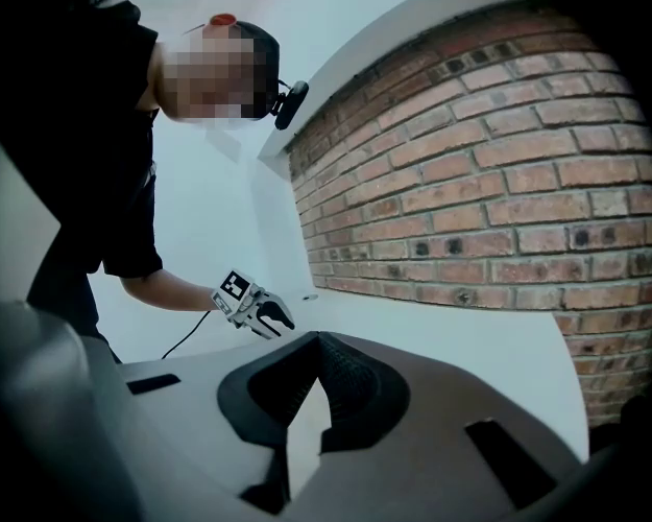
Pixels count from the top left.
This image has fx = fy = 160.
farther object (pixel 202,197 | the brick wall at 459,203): Pixel 202,197
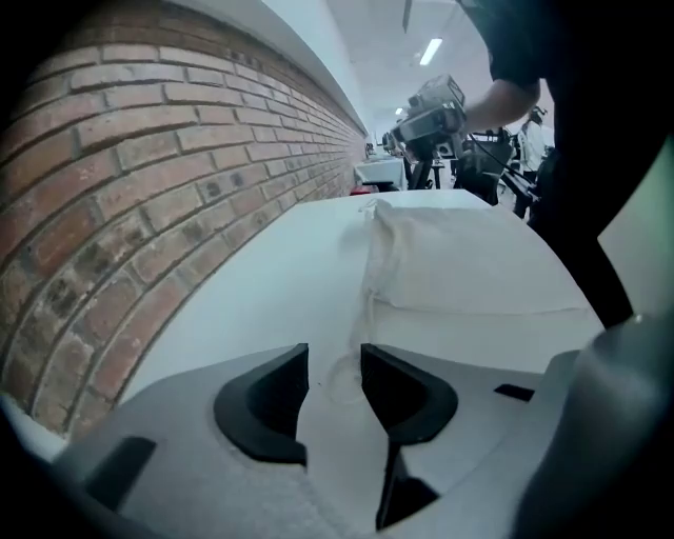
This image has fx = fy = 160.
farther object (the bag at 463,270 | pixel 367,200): Pixel 367,200
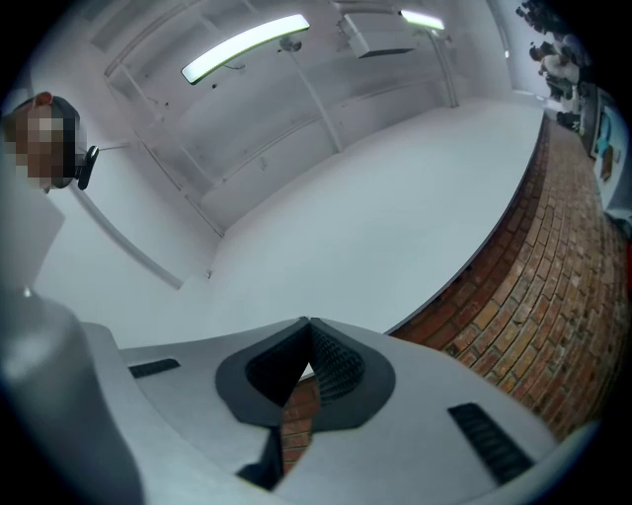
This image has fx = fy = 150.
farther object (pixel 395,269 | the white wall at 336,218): The white wall at 336,218
